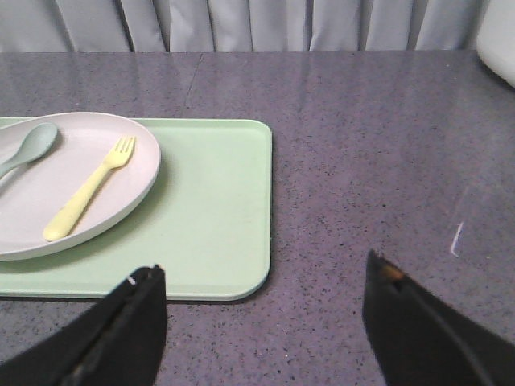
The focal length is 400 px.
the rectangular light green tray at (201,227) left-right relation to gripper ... Left
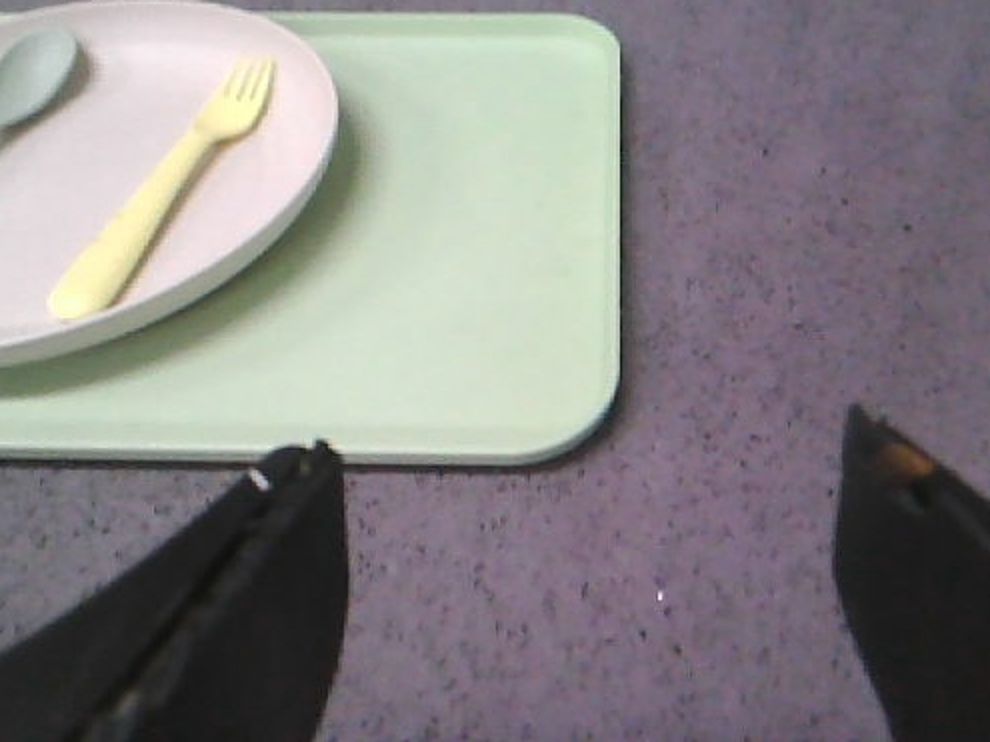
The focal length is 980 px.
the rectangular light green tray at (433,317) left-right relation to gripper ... Left
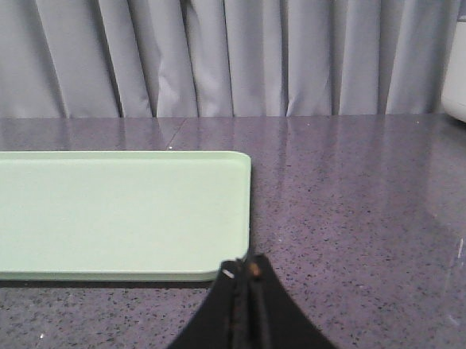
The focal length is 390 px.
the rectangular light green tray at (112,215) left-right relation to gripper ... Left
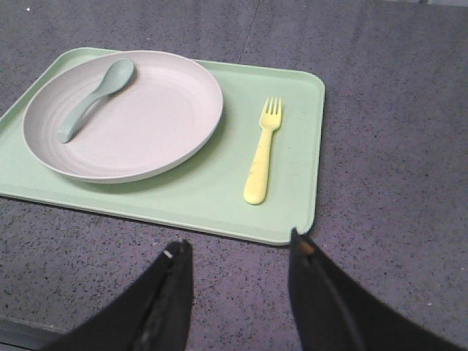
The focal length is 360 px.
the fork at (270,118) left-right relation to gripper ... Right
